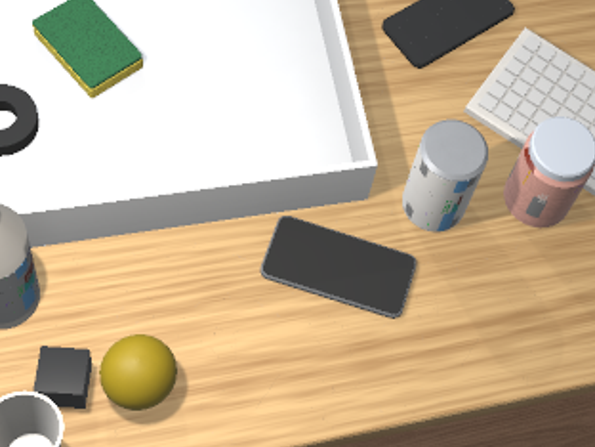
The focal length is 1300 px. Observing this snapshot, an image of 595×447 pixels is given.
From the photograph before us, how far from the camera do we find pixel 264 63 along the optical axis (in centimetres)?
137.7

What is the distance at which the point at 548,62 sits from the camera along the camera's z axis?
139.4 cm

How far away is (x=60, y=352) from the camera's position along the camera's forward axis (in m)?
1.189

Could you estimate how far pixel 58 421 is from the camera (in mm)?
1127

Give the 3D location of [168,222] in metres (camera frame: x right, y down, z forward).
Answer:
(-0.122, -0.002, 1.281)

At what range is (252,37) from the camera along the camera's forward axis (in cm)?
139.0

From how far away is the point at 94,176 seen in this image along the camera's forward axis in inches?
51.42

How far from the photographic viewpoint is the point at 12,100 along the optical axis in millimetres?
1313

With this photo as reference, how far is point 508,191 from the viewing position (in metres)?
1.312

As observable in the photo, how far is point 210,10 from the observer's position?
1.399 metres

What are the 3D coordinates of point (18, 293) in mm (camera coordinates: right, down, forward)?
(-240, 59, 1180)
